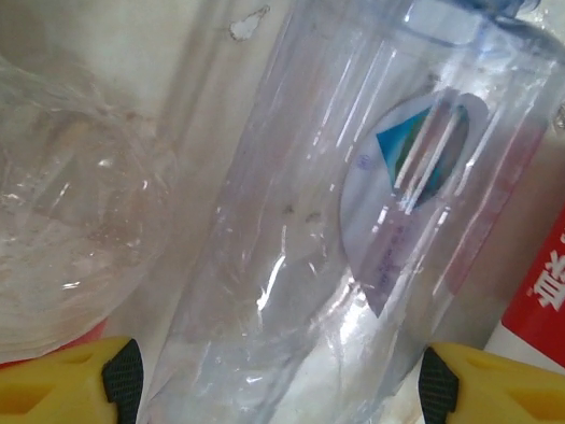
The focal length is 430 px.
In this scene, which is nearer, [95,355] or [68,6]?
[95,355]

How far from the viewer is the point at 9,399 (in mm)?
70

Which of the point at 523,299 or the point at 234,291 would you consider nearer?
the point at 523,299

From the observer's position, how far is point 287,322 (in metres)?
0.138

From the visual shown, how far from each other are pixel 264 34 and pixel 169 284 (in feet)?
0.253

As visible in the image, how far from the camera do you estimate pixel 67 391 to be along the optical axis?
0.220ft

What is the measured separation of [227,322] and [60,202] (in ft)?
0.207

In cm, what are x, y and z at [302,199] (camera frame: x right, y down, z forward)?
(0.6, -0.4, 12.8)

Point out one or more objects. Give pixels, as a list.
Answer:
- clear bottle (370, 192)

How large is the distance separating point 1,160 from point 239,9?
0.083m

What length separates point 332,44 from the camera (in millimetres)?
115

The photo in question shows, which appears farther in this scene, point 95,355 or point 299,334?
point 299,334

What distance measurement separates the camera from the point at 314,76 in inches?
4.67

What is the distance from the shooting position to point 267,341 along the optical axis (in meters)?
0.139

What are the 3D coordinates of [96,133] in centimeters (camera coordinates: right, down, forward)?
(-5.2, -2.2, 11.6)

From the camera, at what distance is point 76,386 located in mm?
68

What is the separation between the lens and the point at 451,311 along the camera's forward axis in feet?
0.448
